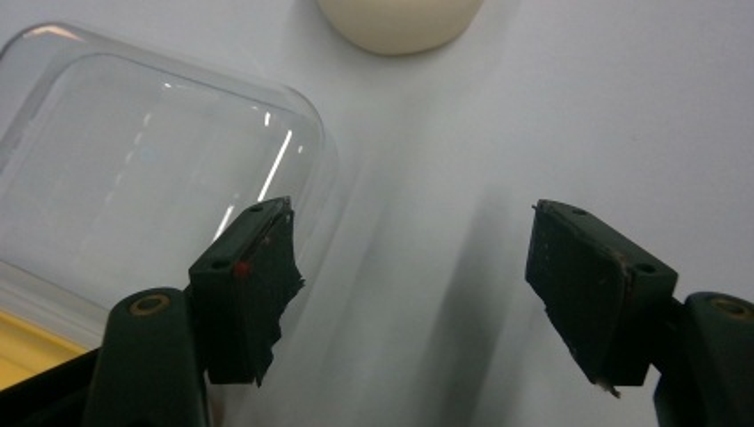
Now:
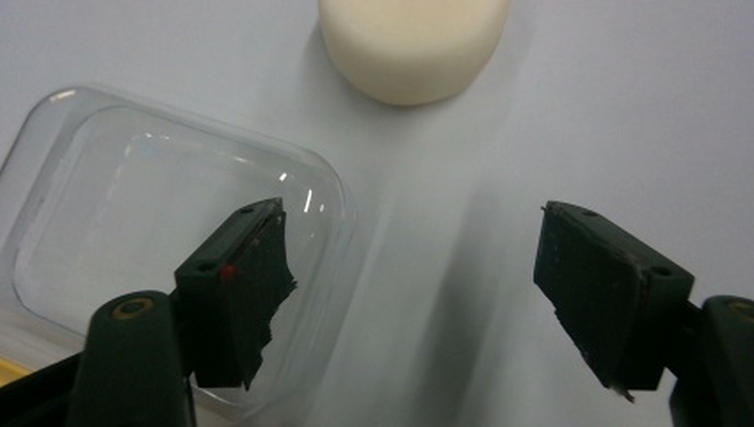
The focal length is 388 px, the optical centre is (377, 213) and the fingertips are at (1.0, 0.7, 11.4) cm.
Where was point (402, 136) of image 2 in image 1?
[390, 87]
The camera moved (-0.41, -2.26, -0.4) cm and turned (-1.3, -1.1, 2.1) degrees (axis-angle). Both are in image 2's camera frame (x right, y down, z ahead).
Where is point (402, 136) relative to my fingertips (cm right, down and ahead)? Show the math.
In image 1: (390, 87)
Lens distortion: small
Without the rotation = (390, 87) rotated by (1.3, 1.1, -2.1) degrees = (393, 77)
Shift in y = 77 - 136 = -59 px
Pixels from centre = 77 - 213 = -136 px
Depth = (focal length * move down - pixels from centre * move ahead) / shift = (388 * (-2.26) - (-136) * (-0.4)) / (-59) = (-876.88 - 54.4) / (-59) = -931.28 / (-59) = 15.8 cm
Right of the camera = (x - centre x) * depth / focal length = (402 - 377) * 15.8 / 388 = 1.0 cm
Down from the camera = (y - centre y) * depth / focal length = (136 - 213) * 15.8 / 388 = -3.1 cm
From the fingertips = (right, down, depth) - fingertips = (1.0, -3.1, 15.8) - (1.0, 0.7, 11.4) = (0.0, -3.8, 4.4) cm
Would the fingertips close on that exact spot? no
